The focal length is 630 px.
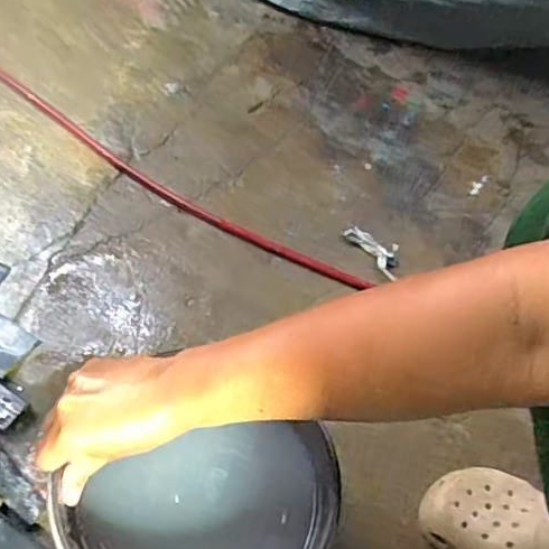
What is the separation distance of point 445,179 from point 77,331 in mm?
593

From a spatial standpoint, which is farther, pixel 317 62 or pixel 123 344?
pixel 317 62

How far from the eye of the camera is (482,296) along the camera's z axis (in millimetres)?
366

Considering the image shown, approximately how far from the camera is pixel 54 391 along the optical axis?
75.2cm

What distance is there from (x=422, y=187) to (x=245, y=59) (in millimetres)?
365

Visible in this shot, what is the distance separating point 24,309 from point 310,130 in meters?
0.514

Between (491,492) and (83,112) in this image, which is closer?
(491,492)

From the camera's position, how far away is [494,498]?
2.376 ft

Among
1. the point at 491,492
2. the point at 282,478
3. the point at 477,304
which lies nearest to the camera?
the point at 477,304

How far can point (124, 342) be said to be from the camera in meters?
0.805

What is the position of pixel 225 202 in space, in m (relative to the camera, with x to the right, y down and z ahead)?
(-0.072, -0.104, 0.931)

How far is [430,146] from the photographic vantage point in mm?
1034

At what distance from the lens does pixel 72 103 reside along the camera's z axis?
3.306 feet

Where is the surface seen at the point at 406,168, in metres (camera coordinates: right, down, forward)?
(0.201, -0.161, 1.004)

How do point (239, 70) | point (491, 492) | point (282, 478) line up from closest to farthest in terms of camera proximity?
point (282, 478), point (491, 492), point (239, 70)

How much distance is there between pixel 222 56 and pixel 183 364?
751 millimetres

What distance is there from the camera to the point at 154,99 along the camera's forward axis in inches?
40.04

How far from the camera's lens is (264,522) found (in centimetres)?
55.6

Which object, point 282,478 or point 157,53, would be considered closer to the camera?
point 282,478

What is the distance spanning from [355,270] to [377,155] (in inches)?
8.40

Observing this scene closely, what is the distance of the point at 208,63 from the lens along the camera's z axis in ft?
3.516

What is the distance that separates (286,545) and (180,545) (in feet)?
0.308

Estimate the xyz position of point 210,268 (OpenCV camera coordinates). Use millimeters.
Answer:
(-89, -8, 867)
